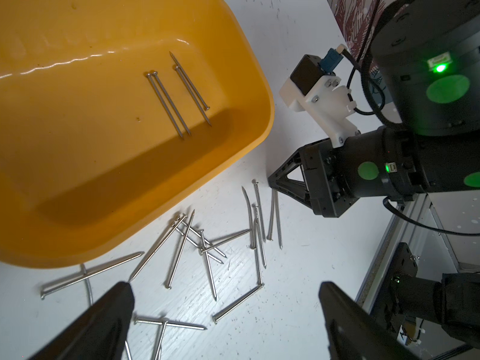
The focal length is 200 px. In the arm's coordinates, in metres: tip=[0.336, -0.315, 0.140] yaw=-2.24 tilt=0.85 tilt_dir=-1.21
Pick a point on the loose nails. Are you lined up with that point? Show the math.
Loose nails: at (180, 250)
Going straight down, the gripper lands at: (164, 257)
Gap right in the picture: about 0.013 m
Gap up in the picture: about 0.006 m
Picture right, in the arm's axes = (cos(yaw), sin(yaw)) = (cos(-2.24), sin(-2.24)) = (-0.620, -0.784)
Picture up, in the arm's axes = (-sin(yaw), cos(yaw)) = (0.784, -0.620)
Move = gap right * picture right + gap up * picture up = 0.013 * (-0.620, -0.784) + 0.006 * (0.784, -0.620) = (-0.003, -0.014) m
Goal = tip + move = (0.336, -0.315) + (-0.003, -0.014) = (0.333, -0.329) m
Distance to move = sqrt((-0.003)^2 + (-0.014)^2) = 0.014 m
Lined up (within 0.02 m)? 0.014 < 0.02, so yes
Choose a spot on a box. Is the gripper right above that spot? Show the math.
Box: at (82, 125)
Going straight down, the gripper lands at: (164, 257)
Gap right in the picture: about -0.081 m
Gap up in the picture: about 0.112 m
Picture right, in the arm's axes = (cos(yaw), sin(yaw)) = (cos(-2.24), sin(-2.24)) = (-0.620, -0.784)
Picture up, in the arm's axes = (-sin(yaw), cos(yaw)) = (0.784, -0.620)
Move = gap right * picture right + gap up * picture up = -0.081 * (-0.620, -0.784) + 0.112 * (0.784, -0.620) = (0.138, -0.006) m
Goal = tip + move = (0.336, -0.315) + (0.138, -0.006) = (0.474, -0.321) m
Distance to move = sqrt(0.138^2 + (-0.006)^2) = 0.138 m
Lined up (within 0.02 m)? 0.138 >= 0.02, so no
